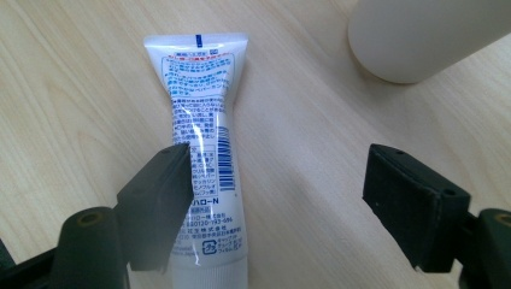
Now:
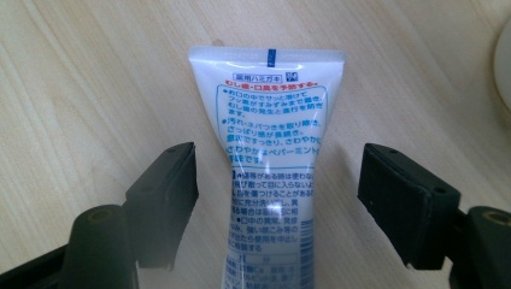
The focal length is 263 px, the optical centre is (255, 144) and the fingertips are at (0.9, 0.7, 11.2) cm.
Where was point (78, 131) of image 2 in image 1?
[67, 107]
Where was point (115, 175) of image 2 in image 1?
[95, 135]
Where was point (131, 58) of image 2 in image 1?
[106, 54]
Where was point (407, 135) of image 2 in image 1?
[301, 88]
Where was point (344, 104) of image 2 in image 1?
[256, 72]
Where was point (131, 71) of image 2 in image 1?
[106, 63]
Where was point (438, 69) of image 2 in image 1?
[316, 44]
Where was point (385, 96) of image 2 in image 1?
[283, 65]
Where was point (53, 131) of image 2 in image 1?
[48, 110]
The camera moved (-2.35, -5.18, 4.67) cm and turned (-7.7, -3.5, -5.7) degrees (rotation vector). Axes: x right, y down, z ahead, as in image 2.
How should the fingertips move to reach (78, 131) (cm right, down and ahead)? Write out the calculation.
In image 1: (67, 107)
Lens distortion: small
Corrected for the turn = (67, 107) rotated by (7.7, 3.5, 5.7) degrees = (91, 55)
Shift in y = 55 - 131 = -76 px
Pixels from centre = 55 - 144 = -89 px
Depth = (focal length * move down - pixels from centre * move ahead) / shift = (263 * (-5.18) - (-89) * 4.67) / (-76) = (-1362.34 - (-415.63)) / (-76) = -946.71 / (-76) = 12.5 cm
Right of the camera = (x - centre x) * depth / focal length = (78 - 255) * 12.5 / 263 = -8.4 cm
Down from the camera = (y - centre y) * depth / focal length = (131 - 144) * 12.5 / 263 = -0.6 cm
Offset = (right, down, depth) - fingertips = (-8.4, -0.6, 12.5) - (0.9, 0.7, 11.2) = (-9.3, -1.3, 1.3) cm
Would the fingertips close on that exact spot? no
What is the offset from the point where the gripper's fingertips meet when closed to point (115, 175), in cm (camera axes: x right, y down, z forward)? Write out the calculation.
In image 1: (95, 135)
Lens distortion: small
Corrected for the turn = (95, 135) rotated by (7.7, 3.5, 5.7) degrees = (117, 85)
Shift in y = 85 - 175 = -90 px
Pixels from centre = 85 - 144 = -59 px
Depth = (focal length * move down - pixels from centre * move ahead) / shift = (263 * (-5.18) - (-59) * 4.67) / (-90) = (-1362.34 - (-275.53)) / (-90) = -1086.81 / (-90) = 12.1 cm
Right of the camera = (x - centre x) * depth / focal length = (115 - 255) * 12.1 / 263 = -6.4 cm
Down from the camera = (y - centre y) * depth / focal length = (175 - 144) * 12.1 / 263 = 1.4 cm
Offset = (right, down, depth) - fingertips = (-6.4, 1.4, 12.1) - (0.9, 0.7, 11.2) = (-7.3, 0.7, 0.9) cm
Would the fingertips close on that exact spot? no
